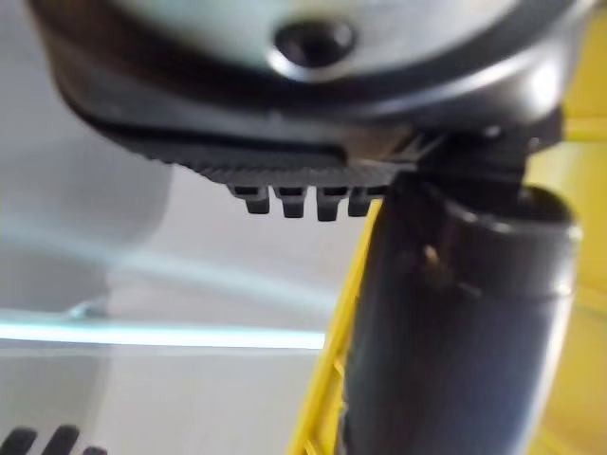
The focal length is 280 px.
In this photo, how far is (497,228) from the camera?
0.047 meters

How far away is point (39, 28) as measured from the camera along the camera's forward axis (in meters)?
0.042

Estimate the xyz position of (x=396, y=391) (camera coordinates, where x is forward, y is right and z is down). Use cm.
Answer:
(6.0, 1.7, 3.2)

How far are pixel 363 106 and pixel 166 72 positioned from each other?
0.105ft

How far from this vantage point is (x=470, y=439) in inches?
2.16

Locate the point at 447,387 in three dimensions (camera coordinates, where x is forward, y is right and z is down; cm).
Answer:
(5.4, 2.5, 2.8)

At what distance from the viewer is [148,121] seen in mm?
51

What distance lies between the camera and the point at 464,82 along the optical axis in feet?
0.146

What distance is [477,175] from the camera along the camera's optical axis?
5.3cm

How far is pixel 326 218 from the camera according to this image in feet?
0.445

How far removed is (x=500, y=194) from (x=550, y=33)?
0.024 meters

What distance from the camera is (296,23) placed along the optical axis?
0.042 meters

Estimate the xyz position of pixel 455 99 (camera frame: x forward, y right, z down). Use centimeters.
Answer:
(4.6, 2.3, -2.3)

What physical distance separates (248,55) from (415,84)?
0.027m

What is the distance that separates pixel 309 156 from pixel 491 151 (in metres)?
0.034

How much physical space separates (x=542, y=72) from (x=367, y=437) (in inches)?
3.22

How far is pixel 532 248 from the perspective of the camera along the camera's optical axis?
4.6 cm

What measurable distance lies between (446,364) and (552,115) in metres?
0.048
